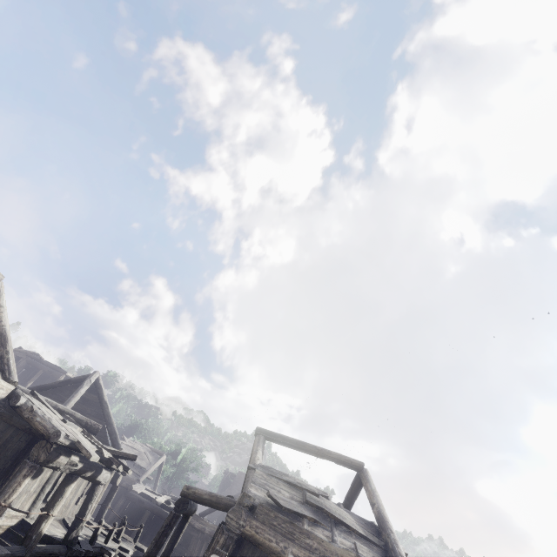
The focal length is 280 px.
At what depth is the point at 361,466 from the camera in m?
12.3

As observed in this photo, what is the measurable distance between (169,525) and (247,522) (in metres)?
5.44

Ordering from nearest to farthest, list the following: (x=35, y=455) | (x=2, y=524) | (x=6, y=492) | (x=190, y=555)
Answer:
(x=6, y=492) → (x=35, y=455) → (x=2, y=524) → (x=190, y=555)

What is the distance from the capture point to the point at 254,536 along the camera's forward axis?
7320 millimetres

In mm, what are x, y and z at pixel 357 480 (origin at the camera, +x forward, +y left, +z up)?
(12367, -3498, -8986)

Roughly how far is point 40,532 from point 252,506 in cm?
649

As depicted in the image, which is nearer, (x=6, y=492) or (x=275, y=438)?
(x=6, y=492)

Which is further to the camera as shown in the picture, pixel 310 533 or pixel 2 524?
pixel 2 524

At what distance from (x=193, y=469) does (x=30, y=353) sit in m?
25.4

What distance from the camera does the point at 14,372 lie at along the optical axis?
902cm

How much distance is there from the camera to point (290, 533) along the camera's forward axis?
7.51 meters

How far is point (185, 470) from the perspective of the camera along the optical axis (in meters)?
38.8

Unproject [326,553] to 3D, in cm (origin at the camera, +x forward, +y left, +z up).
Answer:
(736, -128, -726)

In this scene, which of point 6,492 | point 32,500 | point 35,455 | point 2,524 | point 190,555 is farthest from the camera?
point 190,555

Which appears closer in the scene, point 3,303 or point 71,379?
point 3,303

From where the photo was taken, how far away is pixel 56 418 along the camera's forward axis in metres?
9.12

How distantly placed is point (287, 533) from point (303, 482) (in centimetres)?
252

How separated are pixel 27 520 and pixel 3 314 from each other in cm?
760

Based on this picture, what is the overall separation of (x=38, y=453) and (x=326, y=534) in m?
8.50

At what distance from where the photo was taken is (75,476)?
9312 millimetres

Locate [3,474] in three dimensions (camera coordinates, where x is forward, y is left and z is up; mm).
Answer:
(9164, 9035, -6458)

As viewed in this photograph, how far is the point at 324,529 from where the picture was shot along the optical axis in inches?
317

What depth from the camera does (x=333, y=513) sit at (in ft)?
28.4
